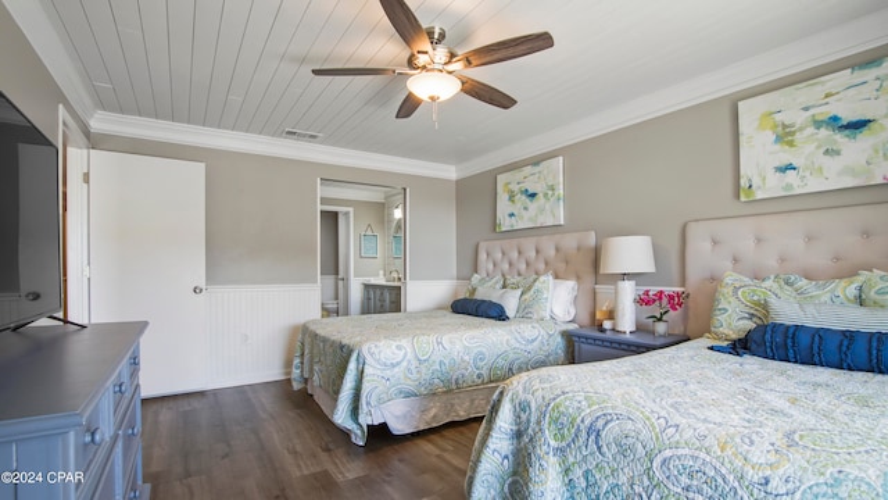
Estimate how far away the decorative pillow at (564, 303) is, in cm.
375.2
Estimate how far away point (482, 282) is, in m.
4.465
